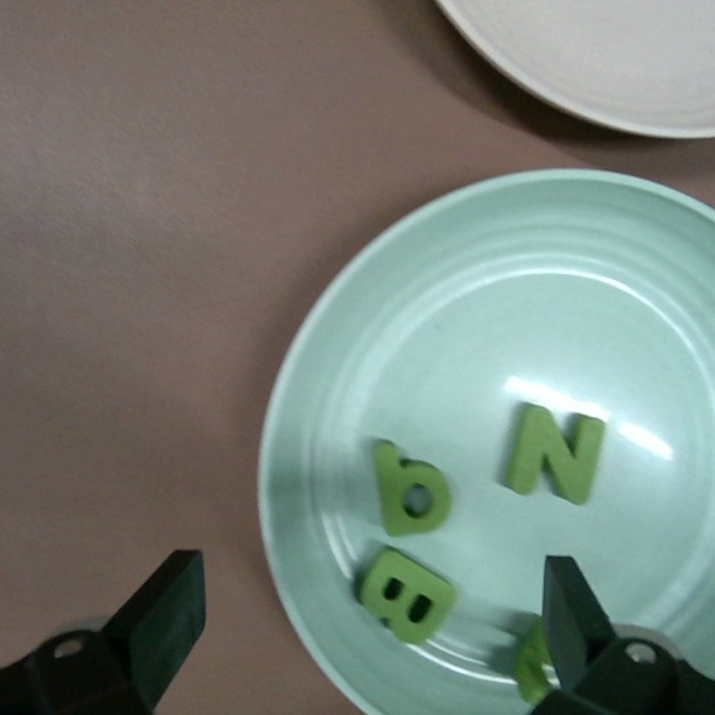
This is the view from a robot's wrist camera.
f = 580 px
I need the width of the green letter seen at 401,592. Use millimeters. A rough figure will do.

About 22mm

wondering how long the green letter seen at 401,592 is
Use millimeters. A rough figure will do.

About 32mm

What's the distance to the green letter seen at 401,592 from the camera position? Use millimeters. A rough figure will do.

About 195mm

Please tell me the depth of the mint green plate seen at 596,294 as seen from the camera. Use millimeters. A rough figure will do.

About 206mm

